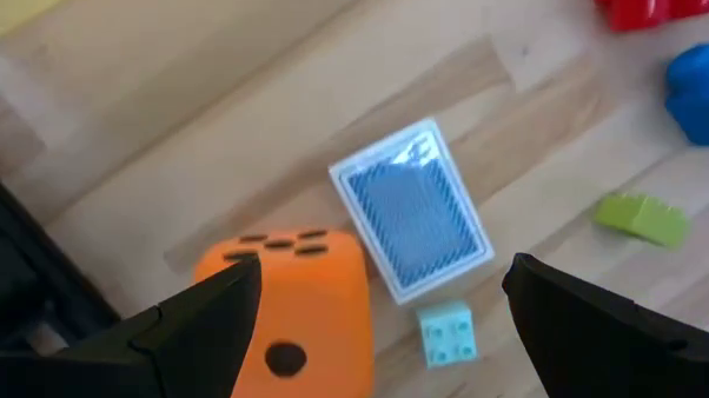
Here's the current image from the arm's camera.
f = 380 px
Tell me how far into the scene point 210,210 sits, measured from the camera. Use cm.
~22.9 cm
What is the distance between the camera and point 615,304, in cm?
~7.4 cm
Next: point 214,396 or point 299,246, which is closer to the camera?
Point 214,396
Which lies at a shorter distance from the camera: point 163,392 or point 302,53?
Point 163,392
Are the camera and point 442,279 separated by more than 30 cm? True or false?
False
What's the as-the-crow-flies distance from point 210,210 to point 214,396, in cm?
~16.5 cm
